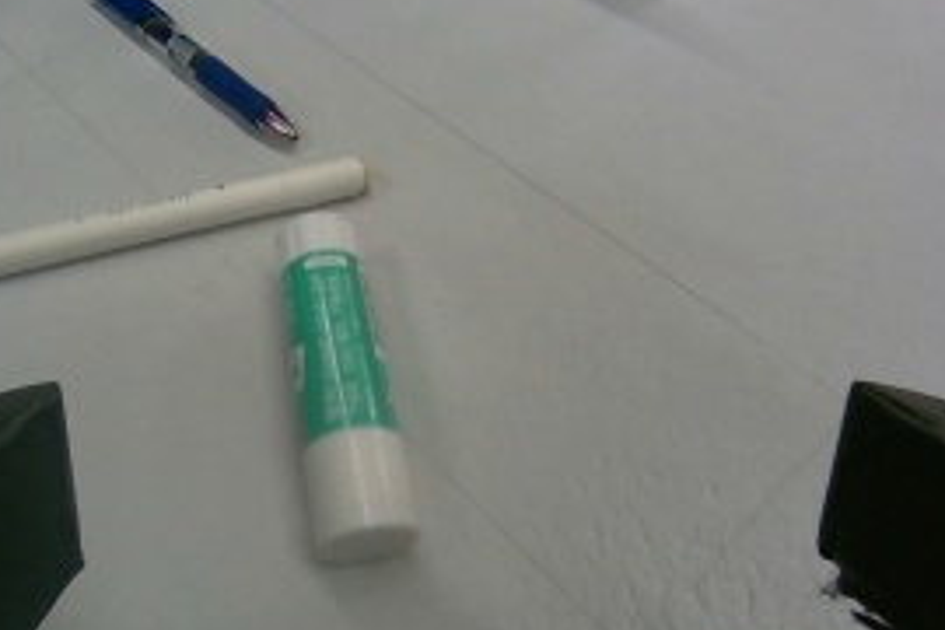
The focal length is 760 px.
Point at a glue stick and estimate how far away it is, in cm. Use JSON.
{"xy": [358, 495], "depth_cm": 17.7}
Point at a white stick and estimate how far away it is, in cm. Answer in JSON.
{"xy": [36, 250], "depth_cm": 24.7}
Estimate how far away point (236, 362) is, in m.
0.229
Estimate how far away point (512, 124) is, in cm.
26.6
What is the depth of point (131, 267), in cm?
25.1
